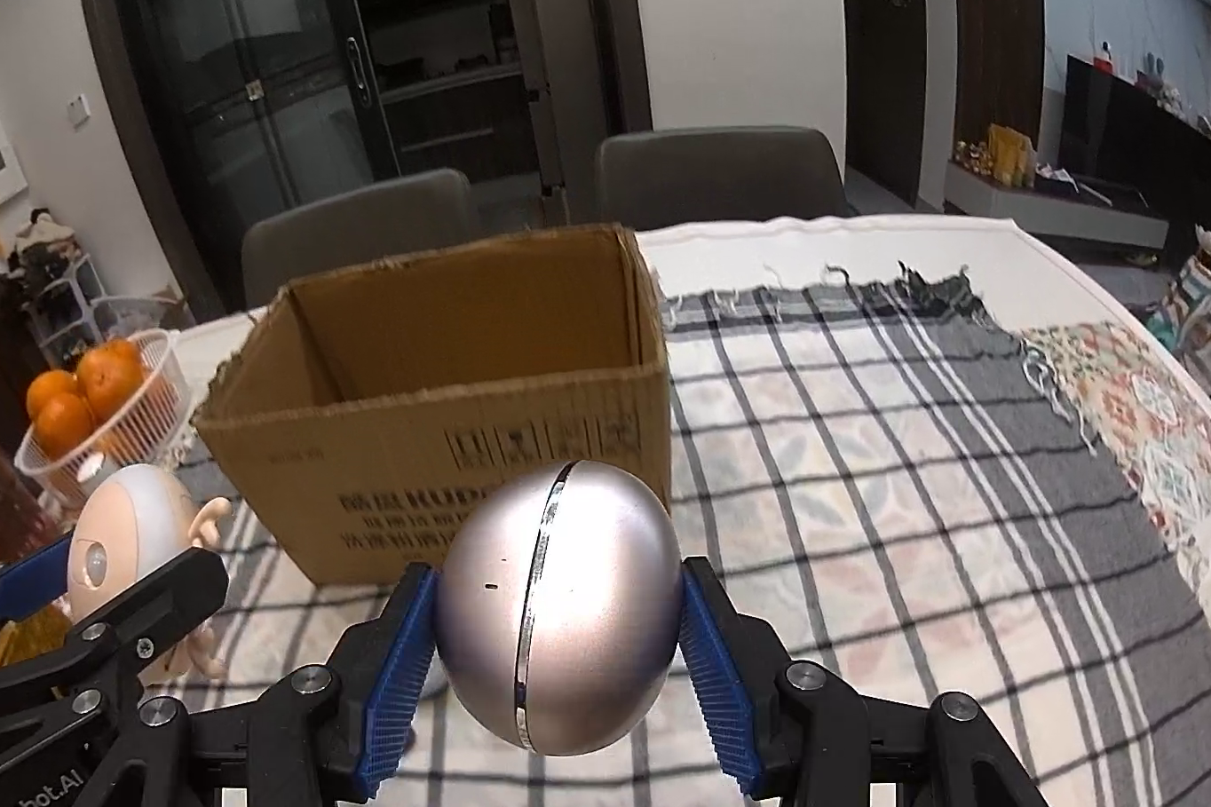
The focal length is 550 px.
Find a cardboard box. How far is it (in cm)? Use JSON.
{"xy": [336, 458], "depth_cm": 23.9}
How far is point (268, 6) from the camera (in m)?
1.031
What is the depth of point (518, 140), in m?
3.055
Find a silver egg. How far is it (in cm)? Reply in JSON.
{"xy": [558, 590], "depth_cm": 10.0}
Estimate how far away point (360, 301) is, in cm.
34.3
